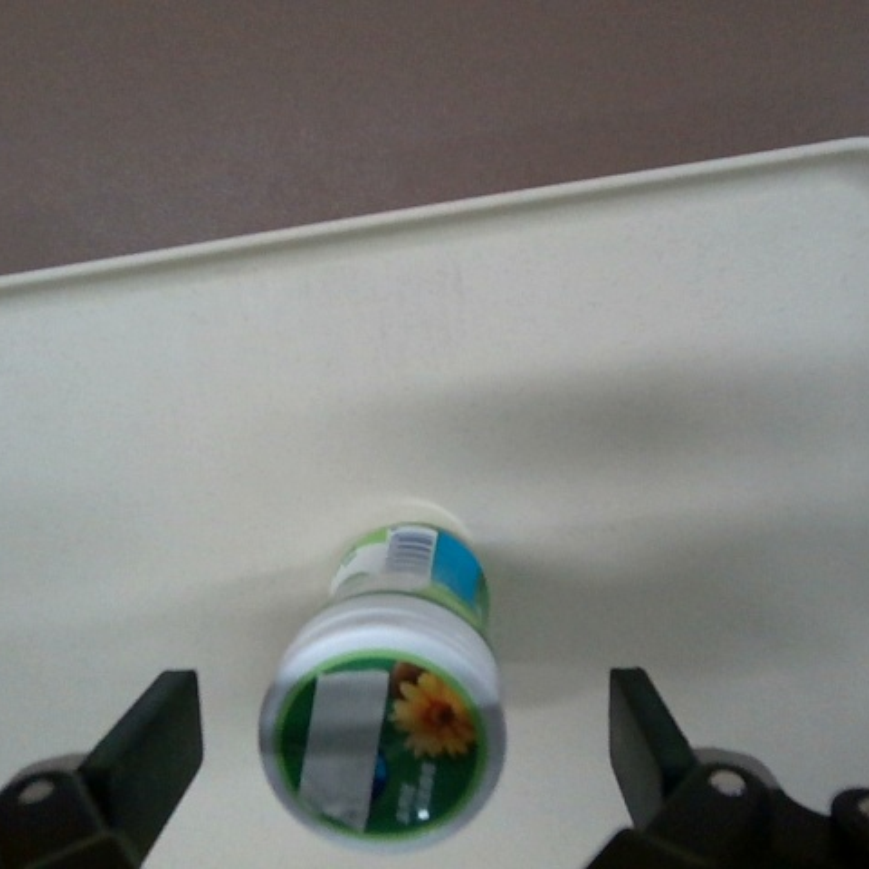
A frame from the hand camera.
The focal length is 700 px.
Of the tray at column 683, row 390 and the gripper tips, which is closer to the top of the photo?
The tray at column 683, row 390
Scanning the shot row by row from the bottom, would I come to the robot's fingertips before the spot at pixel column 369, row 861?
No
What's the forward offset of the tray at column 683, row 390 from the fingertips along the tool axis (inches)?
2.9 inches
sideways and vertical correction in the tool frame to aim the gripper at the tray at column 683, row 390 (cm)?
Right 8.2 centimetres, up 5.9 centimetres
